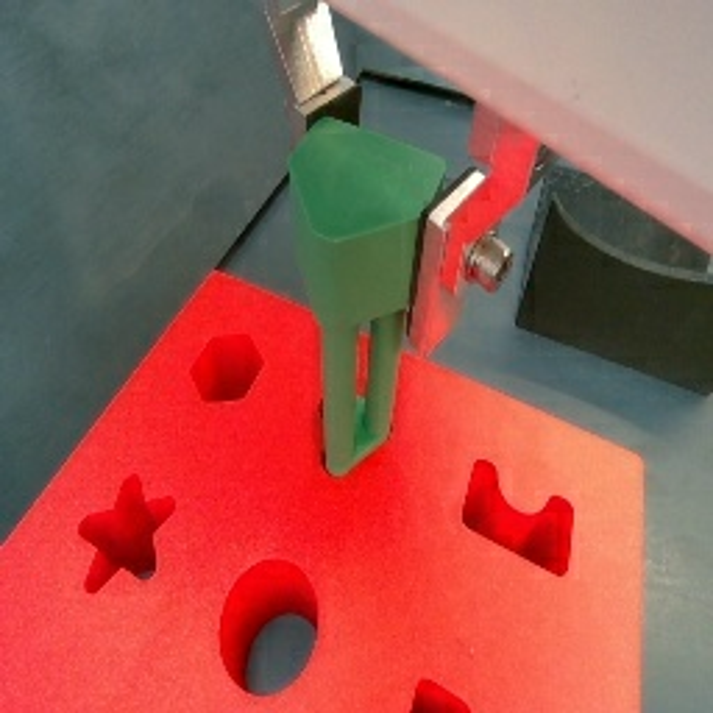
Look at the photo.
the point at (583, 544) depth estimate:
0.170 m
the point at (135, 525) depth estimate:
0.194 m
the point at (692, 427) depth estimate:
0.254 m
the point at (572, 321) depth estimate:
0.275 m
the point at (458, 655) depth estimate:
0.151 m
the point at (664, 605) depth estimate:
0.206 m
